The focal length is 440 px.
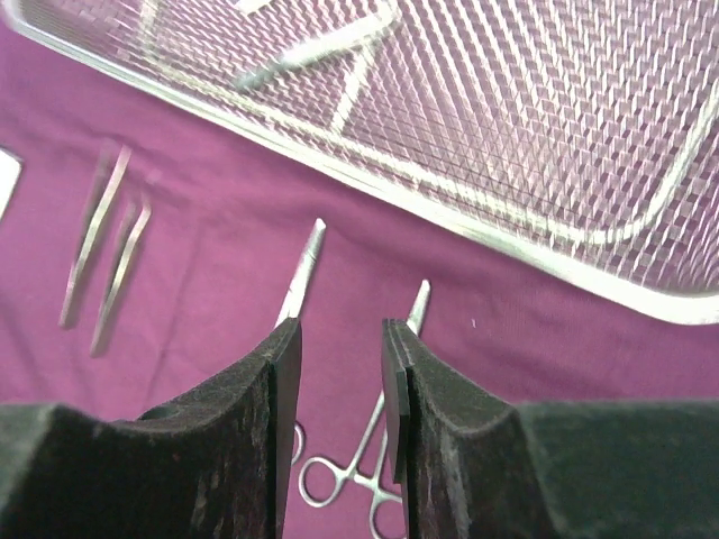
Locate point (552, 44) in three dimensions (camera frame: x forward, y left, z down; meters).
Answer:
(0.200, -0.087, -0.104)

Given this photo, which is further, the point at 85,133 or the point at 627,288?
the point at 85,133

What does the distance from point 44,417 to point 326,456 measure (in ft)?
0.753

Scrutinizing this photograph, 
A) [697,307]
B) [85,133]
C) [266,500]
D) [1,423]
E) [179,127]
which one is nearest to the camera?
[1,423]

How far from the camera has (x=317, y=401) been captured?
245 mm

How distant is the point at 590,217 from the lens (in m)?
0.197

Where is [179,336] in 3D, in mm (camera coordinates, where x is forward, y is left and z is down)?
(273, 113, 40)

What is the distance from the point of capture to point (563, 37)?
19.8cm

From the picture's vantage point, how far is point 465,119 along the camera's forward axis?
213 millimetres

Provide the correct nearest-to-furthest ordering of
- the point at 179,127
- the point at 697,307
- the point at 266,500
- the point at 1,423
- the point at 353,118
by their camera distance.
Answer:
the point at 1,423 → the point at 266,500 → the point at 697,307 → the point at 353,118 → the point at 179,127

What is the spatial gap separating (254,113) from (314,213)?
0.224 feet

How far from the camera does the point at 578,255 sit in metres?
0.197

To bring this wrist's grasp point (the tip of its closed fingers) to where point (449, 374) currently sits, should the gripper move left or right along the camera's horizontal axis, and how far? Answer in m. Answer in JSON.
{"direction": "right", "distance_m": 0.026}

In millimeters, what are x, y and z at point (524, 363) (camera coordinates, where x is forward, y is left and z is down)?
(209, -77, 44)

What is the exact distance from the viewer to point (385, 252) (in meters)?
0.229

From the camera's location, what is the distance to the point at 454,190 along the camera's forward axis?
8.48 inches

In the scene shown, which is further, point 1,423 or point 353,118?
point 353,118

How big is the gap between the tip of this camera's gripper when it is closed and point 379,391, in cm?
9.6

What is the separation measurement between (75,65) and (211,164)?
0.435 feet

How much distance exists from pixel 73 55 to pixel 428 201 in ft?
0.593

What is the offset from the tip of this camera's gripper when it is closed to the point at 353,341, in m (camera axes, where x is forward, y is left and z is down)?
(0.087, -0.002, 0.019)

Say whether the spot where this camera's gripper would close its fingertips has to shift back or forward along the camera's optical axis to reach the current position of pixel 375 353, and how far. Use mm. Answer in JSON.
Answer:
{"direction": "forward", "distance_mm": 84}

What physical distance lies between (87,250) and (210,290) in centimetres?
10.1

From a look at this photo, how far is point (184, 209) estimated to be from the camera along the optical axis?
266 mm

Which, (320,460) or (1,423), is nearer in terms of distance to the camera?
(1,423)

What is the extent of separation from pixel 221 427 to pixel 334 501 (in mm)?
207

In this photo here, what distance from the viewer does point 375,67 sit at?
0.744 ft
